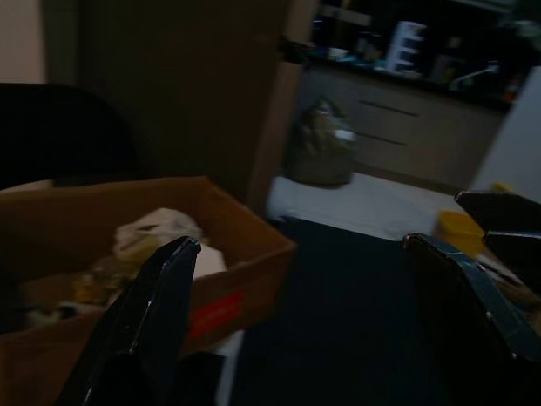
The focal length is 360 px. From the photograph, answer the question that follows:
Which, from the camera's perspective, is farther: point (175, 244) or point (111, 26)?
point (111, 26)

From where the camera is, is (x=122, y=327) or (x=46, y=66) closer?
(x=122, y=327)

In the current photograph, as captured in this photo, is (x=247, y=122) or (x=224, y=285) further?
(x=247, y=122)

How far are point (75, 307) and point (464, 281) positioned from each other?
58.6 cm

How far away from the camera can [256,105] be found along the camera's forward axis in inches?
33.24

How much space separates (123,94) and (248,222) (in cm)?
46.4

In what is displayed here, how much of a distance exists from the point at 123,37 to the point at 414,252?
91.6 centimetres

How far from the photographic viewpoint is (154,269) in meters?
0.086

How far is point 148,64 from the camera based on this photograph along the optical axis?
0.840 metres

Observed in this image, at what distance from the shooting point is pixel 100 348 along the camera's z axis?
69 millimetres

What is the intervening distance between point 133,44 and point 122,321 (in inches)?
35.54

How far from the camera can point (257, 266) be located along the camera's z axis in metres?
0.561

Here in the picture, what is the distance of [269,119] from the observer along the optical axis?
853 mm

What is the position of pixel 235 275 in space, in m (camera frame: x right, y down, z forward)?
(-0.051, 0.108, 0.531)

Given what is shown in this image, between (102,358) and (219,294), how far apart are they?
47.0cm

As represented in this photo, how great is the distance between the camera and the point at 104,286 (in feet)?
1.850

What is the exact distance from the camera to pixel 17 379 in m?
0.376

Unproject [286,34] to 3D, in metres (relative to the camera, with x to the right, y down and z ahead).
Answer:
(0.035, -0.375, 0.781)

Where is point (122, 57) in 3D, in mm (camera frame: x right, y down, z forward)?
(-352, -346, 845)

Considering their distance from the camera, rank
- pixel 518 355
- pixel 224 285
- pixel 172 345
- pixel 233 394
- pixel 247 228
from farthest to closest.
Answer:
pixel 233 394 → pixel 247 228 → pixel 224 285 → pixel 172 345 → pixel 518 355

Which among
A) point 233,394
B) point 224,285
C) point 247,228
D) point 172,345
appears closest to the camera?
point 172,345

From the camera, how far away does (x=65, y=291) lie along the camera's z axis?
0.645 metres

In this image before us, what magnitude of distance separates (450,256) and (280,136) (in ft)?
2.645
